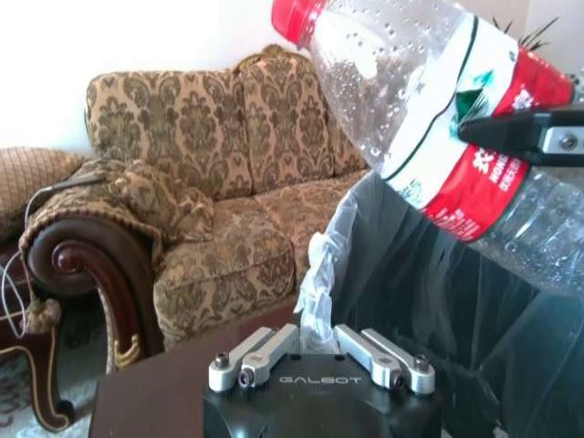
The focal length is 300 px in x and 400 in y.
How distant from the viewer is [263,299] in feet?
3.852

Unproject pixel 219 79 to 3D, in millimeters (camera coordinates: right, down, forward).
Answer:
(-412, -575, 1580)

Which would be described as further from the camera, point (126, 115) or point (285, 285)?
point (126, 115)

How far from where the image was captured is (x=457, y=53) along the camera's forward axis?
0.165 m

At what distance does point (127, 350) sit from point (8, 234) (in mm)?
593

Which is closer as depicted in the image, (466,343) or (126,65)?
(466,343)

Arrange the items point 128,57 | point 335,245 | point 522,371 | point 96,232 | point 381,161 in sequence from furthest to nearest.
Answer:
1. point 128,57
2. point 96,232
3. point 522,371
4. point 335,245
5. point 381,161

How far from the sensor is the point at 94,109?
1360 millimetres

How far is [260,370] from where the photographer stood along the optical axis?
0.156 metres

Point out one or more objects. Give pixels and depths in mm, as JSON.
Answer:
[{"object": "bottle", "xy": [429, 118], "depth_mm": 172}]

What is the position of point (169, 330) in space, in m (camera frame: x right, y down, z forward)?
(-0.463, 0.294, 1.072)

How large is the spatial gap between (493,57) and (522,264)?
0.323 feet

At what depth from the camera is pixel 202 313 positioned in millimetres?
1084

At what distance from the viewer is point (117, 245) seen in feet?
3.192

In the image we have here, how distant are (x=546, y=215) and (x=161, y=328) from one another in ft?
3.713

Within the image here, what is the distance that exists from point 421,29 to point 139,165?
1.356 m

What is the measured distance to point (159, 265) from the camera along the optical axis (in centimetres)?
110.0

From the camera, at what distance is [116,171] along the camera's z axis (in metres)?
1.243
